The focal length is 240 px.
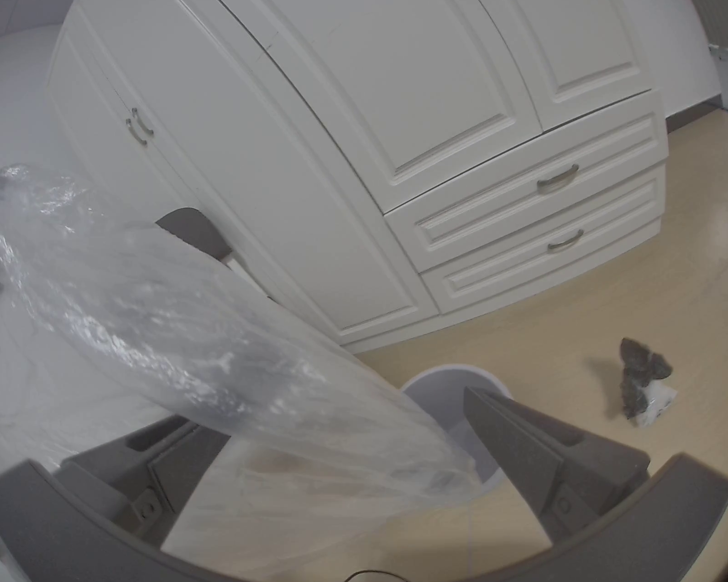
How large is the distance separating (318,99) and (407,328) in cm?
68.5

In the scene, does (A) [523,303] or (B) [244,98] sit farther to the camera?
(A) [523,303]

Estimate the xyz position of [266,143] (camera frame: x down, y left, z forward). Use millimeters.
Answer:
(-325, 214, 440)

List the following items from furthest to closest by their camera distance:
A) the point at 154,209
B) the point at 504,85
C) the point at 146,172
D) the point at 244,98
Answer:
the point at 154,209
the point at 146,172
the point at 244,98
the point at 504,85

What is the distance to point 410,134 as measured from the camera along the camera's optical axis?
40.9cm

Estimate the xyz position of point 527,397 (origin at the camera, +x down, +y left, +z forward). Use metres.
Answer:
(0.255, -0.387, 0.473)

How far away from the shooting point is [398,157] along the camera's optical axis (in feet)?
1.452

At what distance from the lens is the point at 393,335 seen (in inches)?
32.10

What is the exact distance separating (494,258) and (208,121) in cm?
78.8

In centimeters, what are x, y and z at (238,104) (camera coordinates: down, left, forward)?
(-40.3, 26.9, 38.0)

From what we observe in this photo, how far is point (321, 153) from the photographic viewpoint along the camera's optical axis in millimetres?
450

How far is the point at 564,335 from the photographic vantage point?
20.09 inches

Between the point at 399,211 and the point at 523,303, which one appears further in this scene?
the point at 523,303

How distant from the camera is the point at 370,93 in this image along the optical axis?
365mm

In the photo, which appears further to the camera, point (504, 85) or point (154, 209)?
point (154, 209)

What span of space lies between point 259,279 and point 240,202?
0.257 m

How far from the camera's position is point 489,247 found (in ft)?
1.815

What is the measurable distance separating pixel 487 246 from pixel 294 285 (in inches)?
21.81

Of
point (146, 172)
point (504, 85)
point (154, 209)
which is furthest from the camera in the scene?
point (154, 209)

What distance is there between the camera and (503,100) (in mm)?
338

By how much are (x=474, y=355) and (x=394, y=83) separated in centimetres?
69.2

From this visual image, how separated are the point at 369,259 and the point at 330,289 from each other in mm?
161

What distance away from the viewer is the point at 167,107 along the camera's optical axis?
368 millimetres
